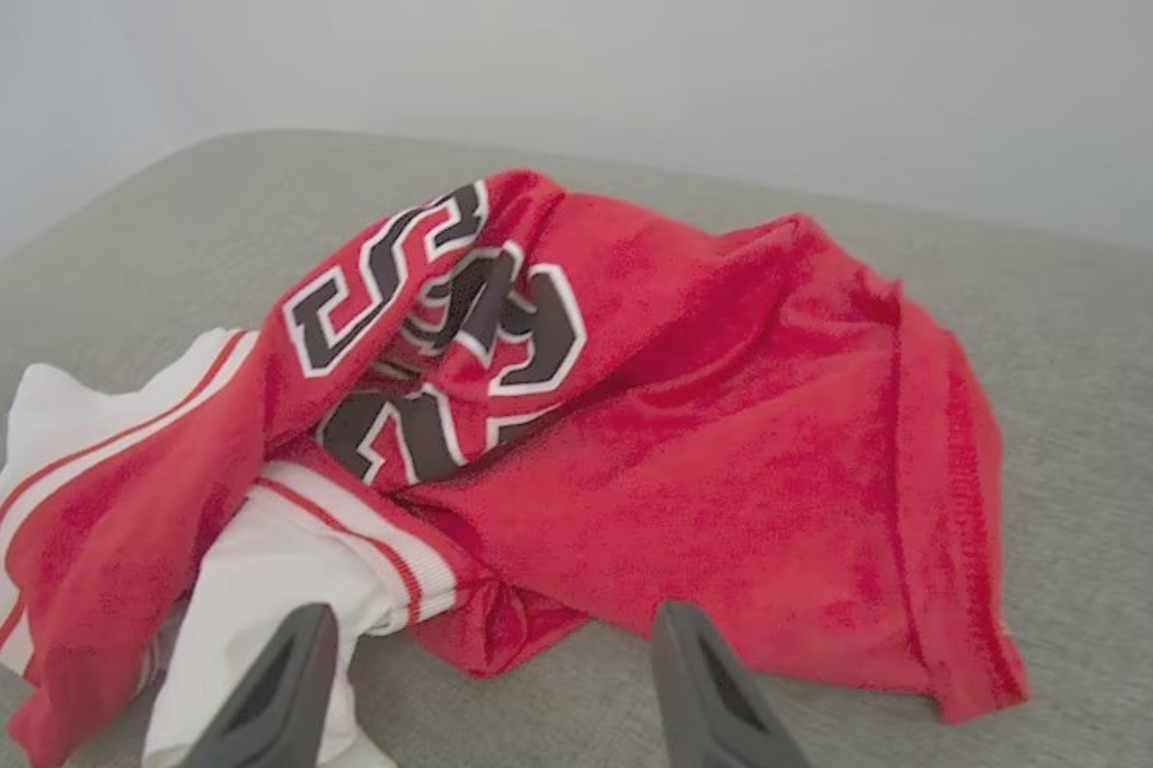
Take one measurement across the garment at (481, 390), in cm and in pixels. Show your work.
Actual size ≈ 13.1 cm
Edge pixels: (471, 183), (496, 671)
Apparent size = √((496 - 471)² + (671 - 183)²) = 489 px
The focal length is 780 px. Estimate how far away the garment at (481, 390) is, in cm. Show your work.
Distance from the camera = focal length · actual size / apparent size = 780 · 13.1 / 489 = 20.9 cm
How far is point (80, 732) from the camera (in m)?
0.218
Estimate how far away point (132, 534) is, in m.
0.195
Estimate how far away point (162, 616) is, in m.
0.207
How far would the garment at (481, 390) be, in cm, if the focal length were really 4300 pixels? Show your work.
Distance from the camera = focal length · actual size / apparent size = 4300 · 13.1 / 489 = 115.2 cm
